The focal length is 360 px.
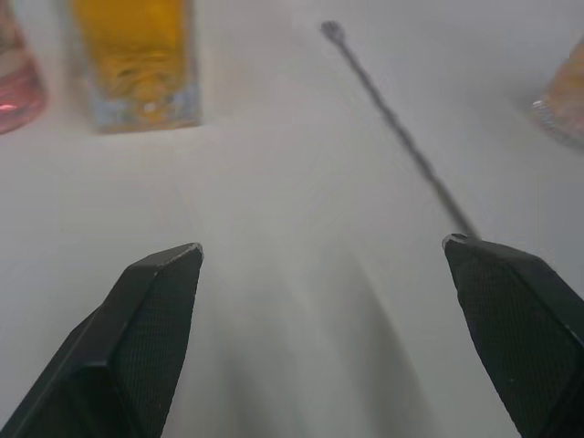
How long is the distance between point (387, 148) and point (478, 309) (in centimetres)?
13.4

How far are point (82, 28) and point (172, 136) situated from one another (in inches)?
2.27

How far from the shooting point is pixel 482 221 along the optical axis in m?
0.17

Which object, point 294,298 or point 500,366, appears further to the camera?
point 294,298

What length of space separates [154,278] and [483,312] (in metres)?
0.07

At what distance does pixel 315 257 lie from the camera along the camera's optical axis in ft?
0.49

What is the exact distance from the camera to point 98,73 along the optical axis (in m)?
0.16

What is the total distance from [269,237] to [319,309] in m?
0.04

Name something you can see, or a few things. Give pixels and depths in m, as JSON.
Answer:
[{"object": "stem", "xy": [401, 138], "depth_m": 0.210}]

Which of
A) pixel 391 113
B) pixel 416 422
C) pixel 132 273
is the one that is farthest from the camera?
pixel 391 113

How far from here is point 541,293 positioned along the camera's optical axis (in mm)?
65

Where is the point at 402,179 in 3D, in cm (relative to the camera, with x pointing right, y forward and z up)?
(5.7, 18.7, 2.0)

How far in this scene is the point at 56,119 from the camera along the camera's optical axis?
0.594 feet

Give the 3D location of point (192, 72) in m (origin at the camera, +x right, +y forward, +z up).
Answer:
(-0.047, 0.171, 0.069)

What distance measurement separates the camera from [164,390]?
2.87 inches

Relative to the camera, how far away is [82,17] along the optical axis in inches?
5.55

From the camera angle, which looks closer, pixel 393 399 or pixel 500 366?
pixel 500 366

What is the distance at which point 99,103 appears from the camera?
0.17 m
